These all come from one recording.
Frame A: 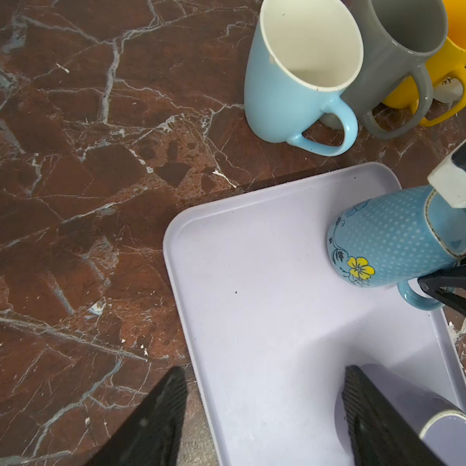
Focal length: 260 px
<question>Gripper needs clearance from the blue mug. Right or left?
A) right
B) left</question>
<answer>B</answer>
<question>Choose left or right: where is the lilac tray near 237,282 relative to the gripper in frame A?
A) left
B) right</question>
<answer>A</answer>
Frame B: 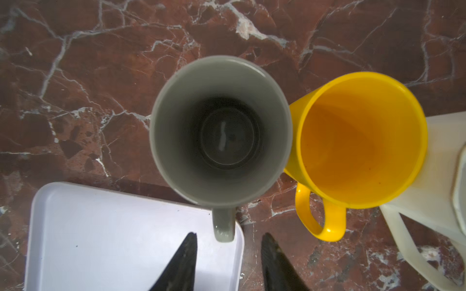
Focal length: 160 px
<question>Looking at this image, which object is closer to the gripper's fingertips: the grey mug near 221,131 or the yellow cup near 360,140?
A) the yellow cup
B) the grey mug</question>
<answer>B</answer>
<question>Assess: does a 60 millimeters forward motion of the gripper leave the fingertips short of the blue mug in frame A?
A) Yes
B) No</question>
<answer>A</answer>
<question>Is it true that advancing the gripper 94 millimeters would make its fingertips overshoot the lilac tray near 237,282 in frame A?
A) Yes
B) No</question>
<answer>B</answer>
